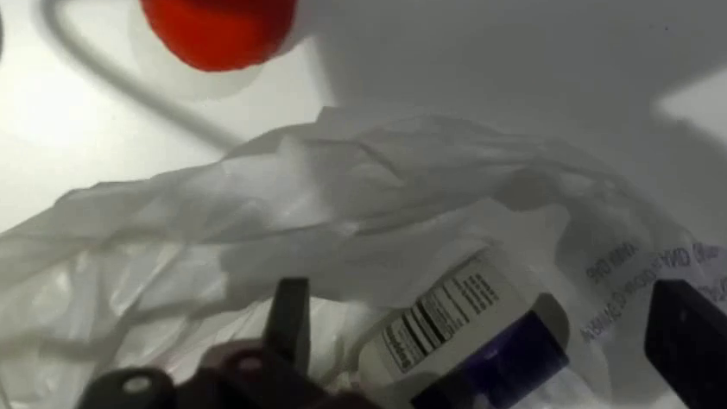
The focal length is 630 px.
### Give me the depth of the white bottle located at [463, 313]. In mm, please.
202 mm.

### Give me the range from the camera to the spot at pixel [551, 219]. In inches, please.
8.8 in.

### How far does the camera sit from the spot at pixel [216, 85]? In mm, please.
211 mm.

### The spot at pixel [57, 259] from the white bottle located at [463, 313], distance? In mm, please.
119 mm.

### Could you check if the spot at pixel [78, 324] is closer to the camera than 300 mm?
Yep.

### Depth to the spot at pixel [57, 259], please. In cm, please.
15.7 cm.

